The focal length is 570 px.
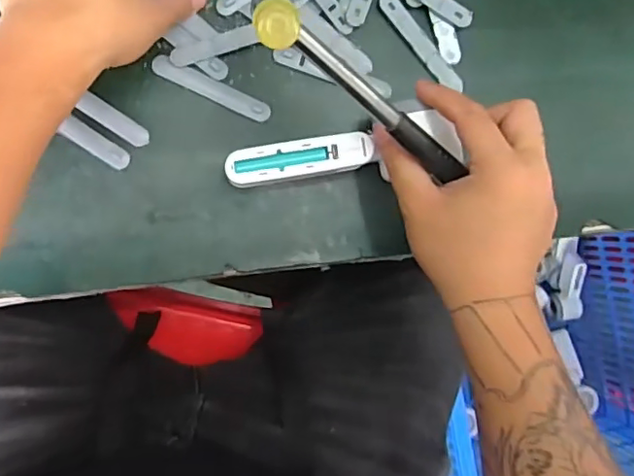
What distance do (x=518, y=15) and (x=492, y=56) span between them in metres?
0.041

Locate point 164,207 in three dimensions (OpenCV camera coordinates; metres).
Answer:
(-0.114, -0.023, 0.416)

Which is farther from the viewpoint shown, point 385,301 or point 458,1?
point 385,301

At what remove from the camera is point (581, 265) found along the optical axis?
116.8cm

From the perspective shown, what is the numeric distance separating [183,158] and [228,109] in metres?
0.051

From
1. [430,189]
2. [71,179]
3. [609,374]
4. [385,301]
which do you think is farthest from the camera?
[609,374]

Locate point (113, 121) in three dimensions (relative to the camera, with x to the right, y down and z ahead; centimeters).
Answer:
(-15.2, -8.6, 41.0)

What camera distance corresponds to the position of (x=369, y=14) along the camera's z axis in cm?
43.9

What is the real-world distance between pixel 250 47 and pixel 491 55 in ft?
0.633

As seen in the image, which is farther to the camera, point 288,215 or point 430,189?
point 288,215

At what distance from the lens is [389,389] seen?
53.5 centimetres

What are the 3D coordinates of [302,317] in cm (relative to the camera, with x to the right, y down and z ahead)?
(-1.6, 7.8, 57.3)

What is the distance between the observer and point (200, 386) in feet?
1.661

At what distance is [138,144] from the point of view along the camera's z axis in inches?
16.33

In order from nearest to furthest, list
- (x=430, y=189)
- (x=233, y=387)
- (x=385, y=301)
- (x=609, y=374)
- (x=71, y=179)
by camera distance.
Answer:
1. (x=430, y=189)
2. (x=71, y=179)
3. (x=233, y=387)
4. (x=385, y=301)
5. (x=609, y=374)

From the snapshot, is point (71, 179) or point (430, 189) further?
point (71, 179)

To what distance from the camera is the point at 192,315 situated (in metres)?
0.630

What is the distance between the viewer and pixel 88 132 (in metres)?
0.406

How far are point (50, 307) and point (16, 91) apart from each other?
293mm

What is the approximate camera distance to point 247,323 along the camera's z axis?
0.644m

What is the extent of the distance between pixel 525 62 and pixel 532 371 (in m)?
0.252

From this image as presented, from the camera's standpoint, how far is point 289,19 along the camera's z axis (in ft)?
0.954

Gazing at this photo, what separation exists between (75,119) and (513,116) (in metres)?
0.304
